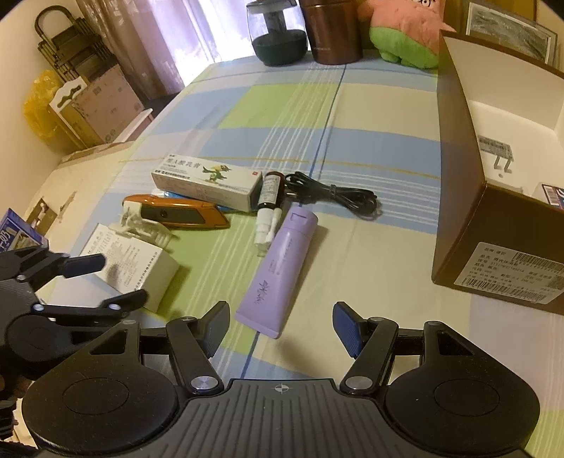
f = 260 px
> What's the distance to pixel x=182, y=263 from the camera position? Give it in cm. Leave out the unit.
26.7
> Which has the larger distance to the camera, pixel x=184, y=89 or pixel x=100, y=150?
pixel x=100, y=150
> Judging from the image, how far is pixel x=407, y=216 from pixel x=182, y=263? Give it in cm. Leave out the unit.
23.3
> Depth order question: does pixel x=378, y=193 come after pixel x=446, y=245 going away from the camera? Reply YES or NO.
YES
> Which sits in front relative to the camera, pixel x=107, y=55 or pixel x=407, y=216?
pixel x=407, y=216
